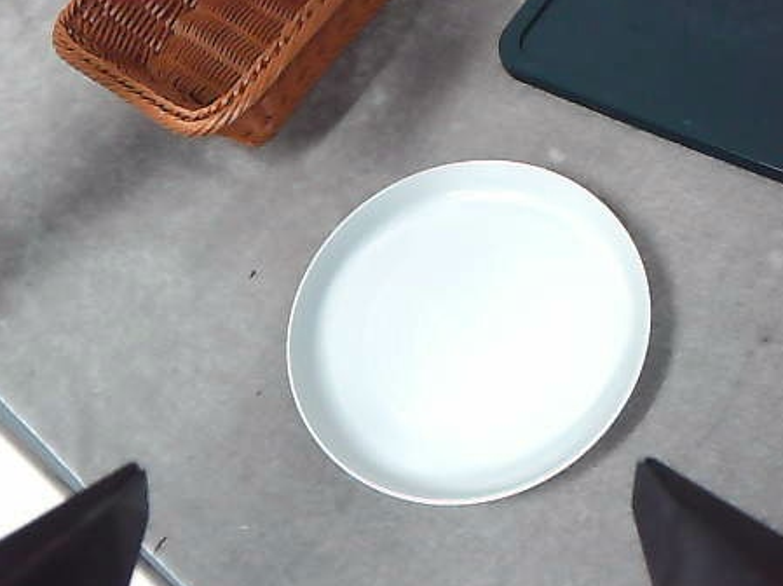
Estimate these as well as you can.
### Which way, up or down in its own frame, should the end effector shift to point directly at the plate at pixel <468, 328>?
down

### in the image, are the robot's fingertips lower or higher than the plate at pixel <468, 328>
lower

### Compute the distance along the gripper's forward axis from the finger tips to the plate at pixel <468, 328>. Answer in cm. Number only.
26.5

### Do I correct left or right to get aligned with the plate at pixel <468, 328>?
right

